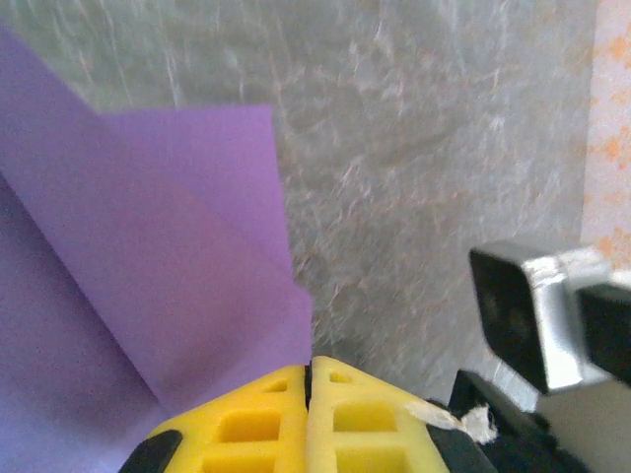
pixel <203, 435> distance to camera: 6 cm
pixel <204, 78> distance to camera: 10 cm
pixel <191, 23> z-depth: 10 cm
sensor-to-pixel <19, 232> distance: 7 cm
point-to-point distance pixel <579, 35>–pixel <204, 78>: 50 cm
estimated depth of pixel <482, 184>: 25 cm
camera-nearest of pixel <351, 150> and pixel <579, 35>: pixel <351, 150>
